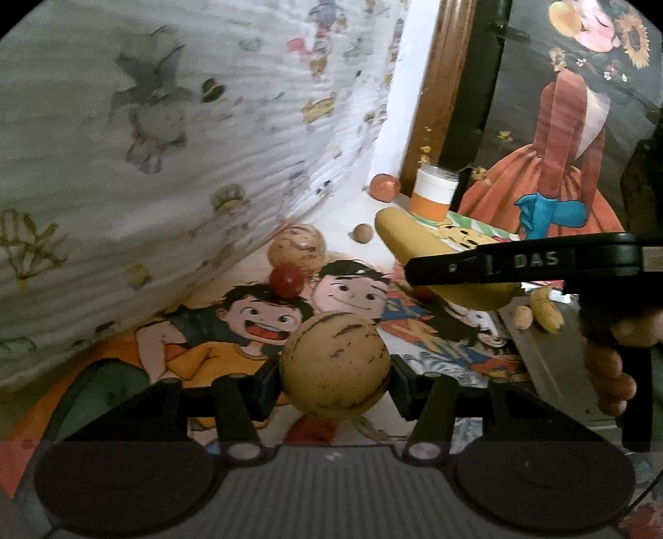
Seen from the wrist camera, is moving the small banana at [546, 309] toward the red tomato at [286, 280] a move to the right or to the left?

left

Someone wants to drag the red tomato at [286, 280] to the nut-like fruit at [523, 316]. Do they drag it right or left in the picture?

right

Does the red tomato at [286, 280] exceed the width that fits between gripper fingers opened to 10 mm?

yes

